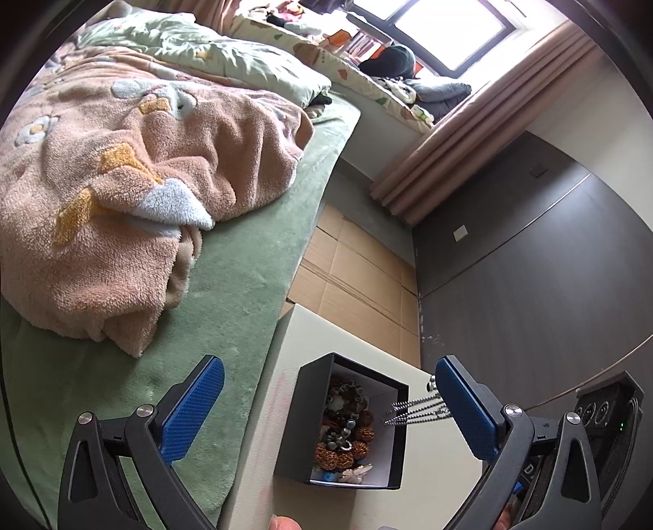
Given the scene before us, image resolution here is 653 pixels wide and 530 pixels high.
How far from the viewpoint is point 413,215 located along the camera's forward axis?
1611 mm

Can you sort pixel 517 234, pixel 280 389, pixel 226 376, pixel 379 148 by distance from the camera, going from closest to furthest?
pixel 226 376
pixel 280 389
pixel 517 234
pixel 379 148

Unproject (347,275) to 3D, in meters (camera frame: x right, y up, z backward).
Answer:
(0.082, 0.037, -1.090)

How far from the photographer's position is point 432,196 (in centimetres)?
146.9

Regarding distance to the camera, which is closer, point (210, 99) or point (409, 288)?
point (210, 99)

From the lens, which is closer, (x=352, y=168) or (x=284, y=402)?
(x=284, y=402)

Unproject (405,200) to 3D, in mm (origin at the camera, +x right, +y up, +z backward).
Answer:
(493, 534, -1502)

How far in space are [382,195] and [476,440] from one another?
1.617 metres

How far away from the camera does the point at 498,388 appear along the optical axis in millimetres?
667

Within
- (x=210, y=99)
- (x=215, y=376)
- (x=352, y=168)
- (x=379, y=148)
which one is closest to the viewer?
(x=215, y=376)

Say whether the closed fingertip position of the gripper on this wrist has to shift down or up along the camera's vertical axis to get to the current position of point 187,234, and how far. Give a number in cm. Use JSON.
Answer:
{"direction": "up", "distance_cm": 8.1}

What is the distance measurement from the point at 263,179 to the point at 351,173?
142.0 cm

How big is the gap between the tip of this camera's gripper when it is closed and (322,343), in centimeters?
15.4

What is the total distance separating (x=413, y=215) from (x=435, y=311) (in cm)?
75.9

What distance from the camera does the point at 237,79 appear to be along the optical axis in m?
0.431

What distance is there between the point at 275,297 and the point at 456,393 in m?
0.227

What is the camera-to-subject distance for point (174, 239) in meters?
0.183

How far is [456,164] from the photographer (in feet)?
4.184

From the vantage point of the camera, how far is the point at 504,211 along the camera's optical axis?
1.020m

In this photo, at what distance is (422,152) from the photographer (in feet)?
4.077

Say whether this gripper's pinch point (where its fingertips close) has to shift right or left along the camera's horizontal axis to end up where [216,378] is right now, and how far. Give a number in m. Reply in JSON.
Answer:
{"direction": "left", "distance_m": 0.050}

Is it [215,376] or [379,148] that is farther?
[379,148]

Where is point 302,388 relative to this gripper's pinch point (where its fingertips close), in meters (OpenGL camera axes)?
(-0.025, -0.063, -0.089)

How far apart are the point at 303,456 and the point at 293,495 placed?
6.7 centimetres

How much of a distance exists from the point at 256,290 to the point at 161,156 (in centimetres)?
18.5

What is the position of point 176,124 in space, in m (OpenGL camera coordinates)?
(-0.181, 0.189, -0.214)

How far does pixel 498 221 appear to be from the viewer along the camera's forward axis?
103.2cm
